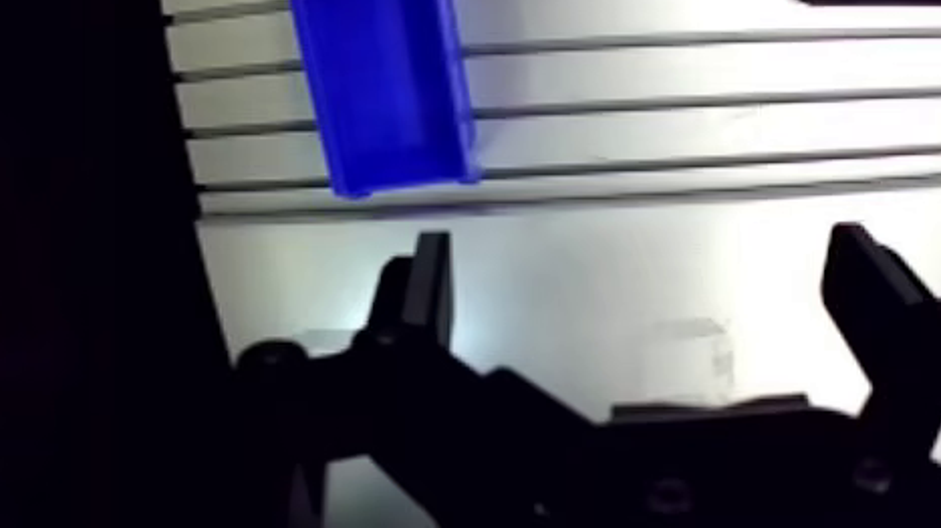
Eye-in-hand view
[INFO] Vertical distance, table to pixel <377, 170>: 2.7 cm
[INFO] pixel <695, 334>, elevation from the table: 0.0 cm
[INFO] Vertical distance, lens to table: 57.9 cm
